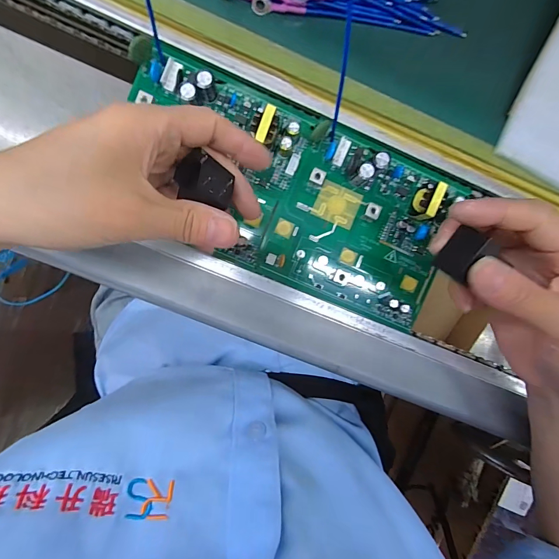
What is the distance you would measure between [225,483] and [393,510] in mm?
129

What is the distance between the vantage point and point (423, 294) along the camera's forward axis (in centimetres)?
26.6

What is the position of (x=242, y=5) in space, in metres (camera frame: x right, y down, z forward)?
(-0.025, -0.186, 0.231)

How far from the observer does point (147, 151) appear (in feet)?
0.490

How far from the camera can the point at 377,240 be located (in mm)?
261

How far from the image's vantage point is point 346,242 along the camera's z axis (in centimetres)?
25.9

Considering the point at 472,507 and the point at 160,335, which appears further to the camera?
the point at 472,507

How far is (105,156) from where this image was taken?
5.50 inches

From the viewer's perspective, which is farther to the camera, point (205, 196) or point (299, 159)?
point (299, 159)

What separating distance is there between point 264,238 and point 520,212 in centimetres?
15.7

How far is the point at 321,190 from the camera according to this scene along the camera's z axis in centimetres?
25.5

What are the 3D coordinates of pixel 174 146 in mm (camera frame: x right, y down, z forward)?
(-50, -64, 162)

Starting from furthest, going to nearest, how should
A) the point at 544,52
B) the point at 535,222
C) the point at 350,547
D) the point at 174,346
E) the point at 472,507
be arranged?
the point at 472,507, the point at 174,346, the point at 544,52, the point at 350,547, the point at 535,222

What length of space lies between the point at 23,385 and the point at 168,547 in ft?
1.974

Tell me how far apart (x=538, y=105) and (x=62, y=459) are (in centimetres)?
36.1

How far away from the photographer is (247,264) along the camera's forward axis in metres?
0.255

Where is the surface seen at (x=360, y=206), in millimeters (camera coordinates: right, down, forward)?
(61, -55, 258)

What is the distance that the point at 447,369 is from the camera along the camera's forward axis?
26.1 cm

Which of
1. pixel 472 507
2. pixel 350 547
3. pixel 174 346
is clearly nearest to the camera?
pixel 350 547

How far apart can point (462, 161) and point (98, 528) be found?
310mm

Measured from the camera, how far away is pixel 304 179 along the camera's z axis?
254 mm

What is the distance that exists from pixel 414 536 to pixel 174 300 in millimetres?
232

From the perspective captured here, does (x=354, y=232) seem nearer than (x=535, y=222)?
No
